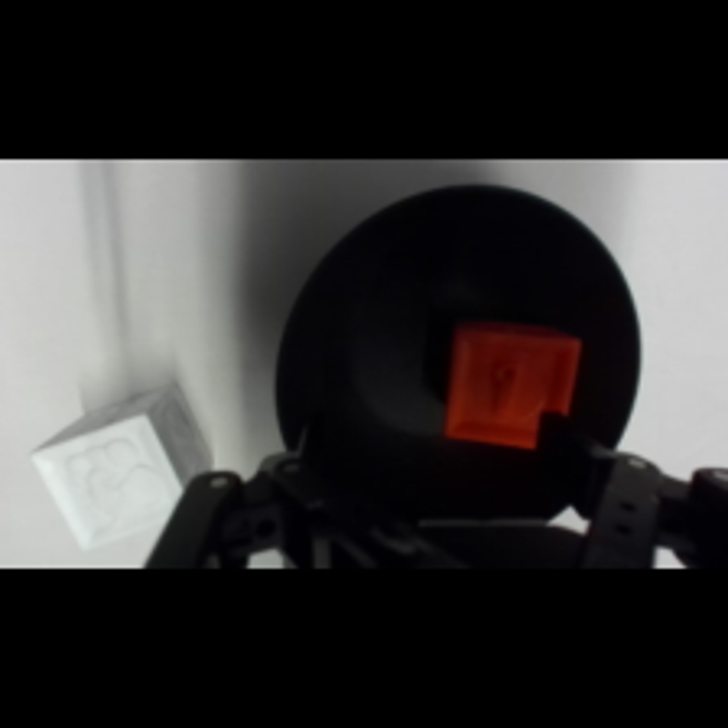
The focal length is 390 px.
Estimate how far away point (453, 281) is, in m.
0.225
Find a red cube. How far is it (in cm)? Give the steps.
Pixel: (511, 385)
Edge pixels: (448, 377), (574, 394)
Size in the image = sqrt((574 - 448)^2 + (394 - 377)^2) = 127 px
True size ≈ 6.2 cm
Distance from the camera = focal length * true size / size in the image = 390 * 6.2 / 127 = 19.0 cm
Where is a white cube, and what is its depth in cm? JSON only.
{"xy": [121, 469], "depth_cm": 18.0}
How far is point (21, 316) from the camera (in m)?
0.204
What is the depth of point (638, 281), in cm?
24.9
